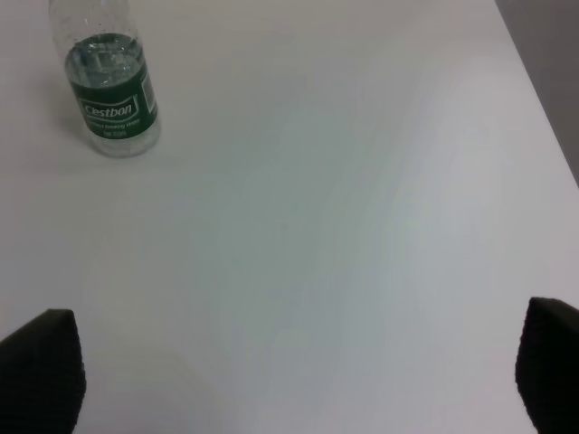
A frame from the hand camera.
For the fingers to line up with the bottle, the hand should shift 12.0 cm left.
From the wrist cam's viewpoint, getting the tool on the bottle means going up.
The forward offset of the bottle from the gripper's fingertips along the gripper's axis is 28.2 cm.
